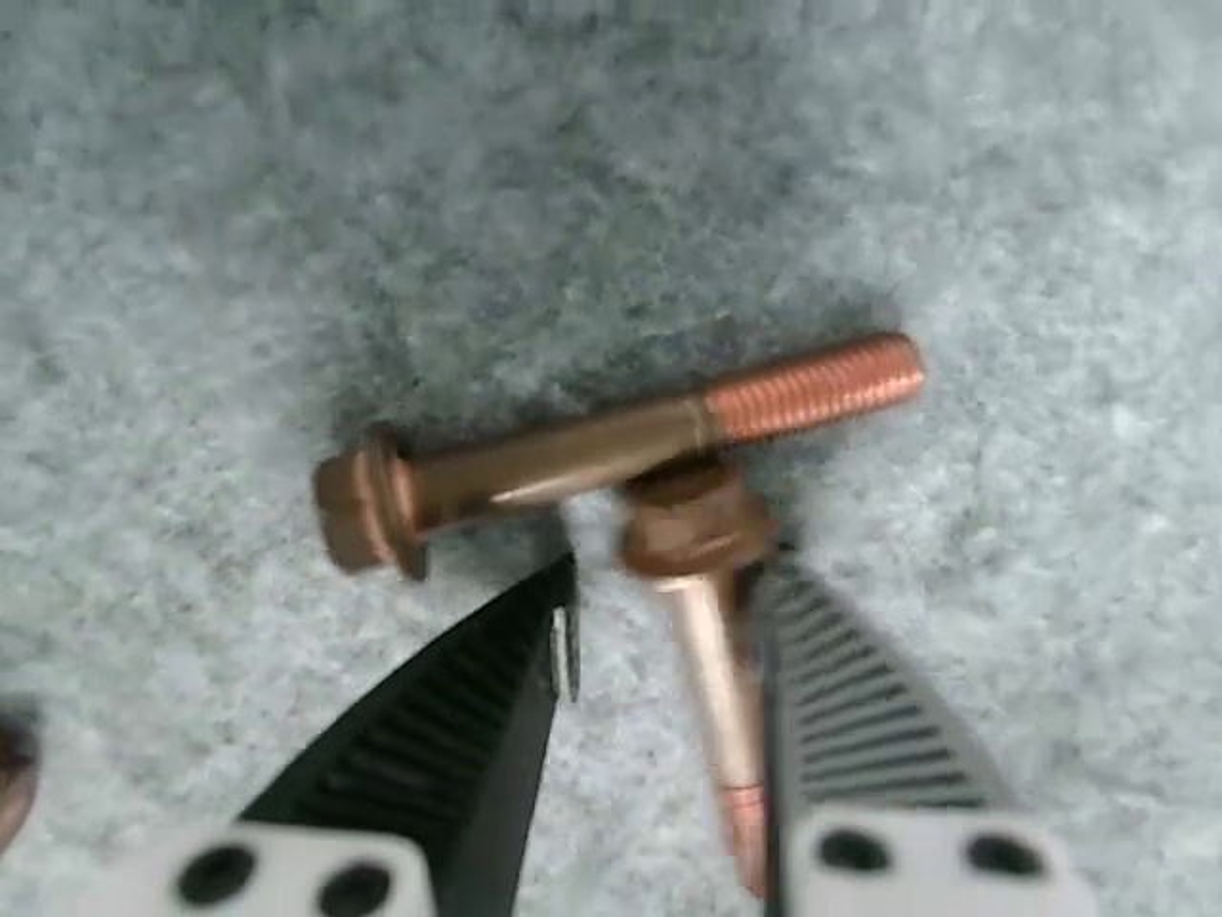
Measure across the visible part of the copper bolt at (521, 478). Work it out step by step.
Physical size ~ 6.0 cm
Edges: (322, 515), (818, 425)
Size in pixels = sqrt((818 - 322)**2 + (515 - 425)**2) = 504 px
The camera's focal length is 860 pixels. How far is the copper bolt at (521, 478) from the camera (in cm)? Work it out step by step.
Distance = focal length * physical size / size in pixels = 860 * 6.0 / 504 = 10.2 cm
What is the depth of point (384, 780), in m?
0.089
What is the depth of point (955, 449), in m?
0.116
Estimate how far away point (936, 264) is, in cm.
10.8
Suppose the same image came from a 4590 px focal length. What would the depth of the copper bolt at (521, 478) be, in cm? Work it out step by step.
Distance = focal length * physical size / size in pixels = 4590 * 6.0 / 504 = 54.6 cm
